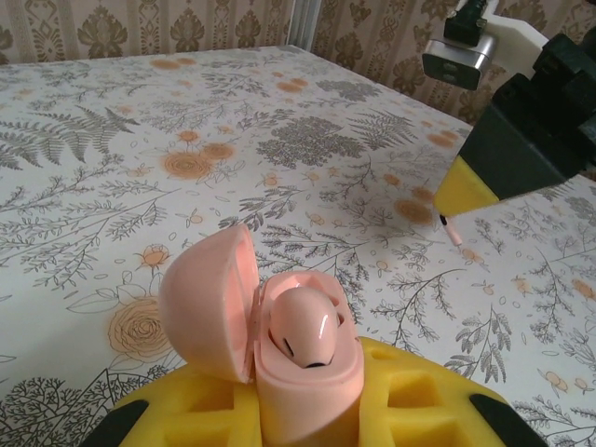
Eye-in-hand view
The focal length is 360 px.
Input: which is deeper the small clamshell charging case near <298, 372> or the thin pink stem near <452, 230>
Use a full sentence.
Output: Depth comparison of the small clamshell charging case near <298, 372> and the thin pink stem near <452, 230>: the farther is the thin pink stem.
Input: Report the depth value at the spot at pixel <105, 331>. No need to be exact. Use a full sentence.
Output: The distance between the lens and the spot at pixel <105, 331> is 19 cm.
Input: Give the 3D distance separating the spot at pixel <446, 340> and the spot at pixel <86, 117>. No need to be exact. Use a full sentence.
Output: The vector from the spot at pixel <446, 340> to the spot at pixel <86, 117> has a length of 38 cm.
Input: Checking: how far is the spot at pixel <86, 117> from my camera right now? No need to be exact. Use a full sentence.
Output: The image puts the spot at pixel <86, 117> at a depth of 36 cm.
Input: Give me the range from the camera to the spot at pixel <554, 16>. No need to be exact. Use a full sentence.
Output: The spot at pixel <554, 16> lies at roughly 53 cm from the camera.
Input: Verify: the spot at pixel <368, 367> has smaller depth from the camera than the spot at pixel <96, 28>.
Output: Yes
